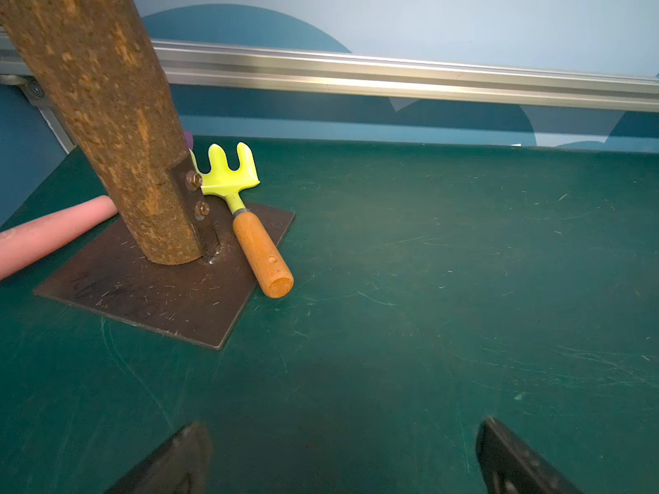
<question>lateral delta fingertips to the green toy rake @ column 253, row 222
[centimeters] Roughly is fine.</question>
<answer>left: 8</answer>
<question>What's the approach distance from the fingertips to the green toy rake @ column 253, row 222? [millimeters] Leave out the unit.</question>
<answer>153</answer>
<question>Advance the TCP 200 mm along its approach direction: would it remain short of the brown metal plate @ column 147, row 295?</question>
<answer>No</answer>
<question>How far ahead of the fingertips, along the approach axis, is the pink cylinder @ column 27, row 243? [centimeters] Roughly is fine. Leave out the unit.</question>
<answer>12</answer>
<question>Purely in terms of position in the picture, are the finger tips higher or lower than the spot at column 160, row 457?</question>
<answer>Higher</answer>
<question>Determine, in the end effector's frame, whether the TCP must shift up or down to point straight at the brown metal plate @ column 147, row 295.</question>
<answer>down</answer>
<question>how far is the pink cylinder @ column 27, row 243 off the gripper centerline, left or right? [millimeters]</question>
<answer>left: 229</answer>
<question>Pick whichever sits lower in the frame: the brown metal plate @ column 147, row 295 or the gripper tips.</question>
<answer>The gripper tips</answer>
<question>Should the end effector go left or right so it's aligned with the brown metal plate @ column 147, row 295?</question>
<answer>left</answer>
